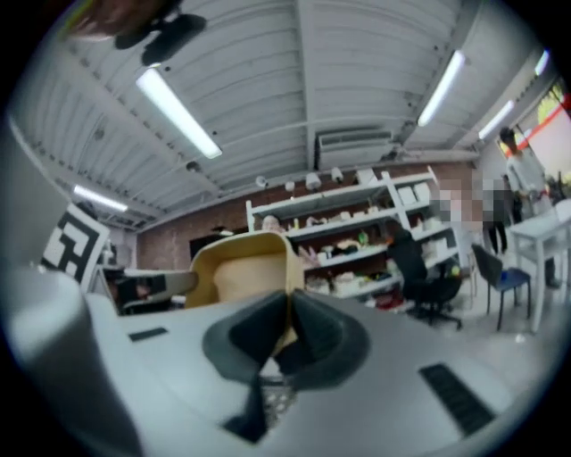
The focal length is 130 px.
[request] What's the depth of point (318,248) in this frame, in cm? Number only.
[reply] 207.1
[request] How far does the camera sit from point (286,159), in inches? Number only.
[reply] 91.4
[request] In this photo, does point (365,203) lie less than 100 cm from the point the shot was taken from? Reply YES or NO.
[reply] NO
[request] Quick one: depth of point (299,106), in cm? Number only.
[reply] 136.5
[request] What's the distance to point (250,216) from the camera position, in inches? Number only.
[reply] 68.4
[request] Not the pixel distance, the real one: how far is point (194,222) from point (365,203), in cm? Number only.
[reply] 349.3
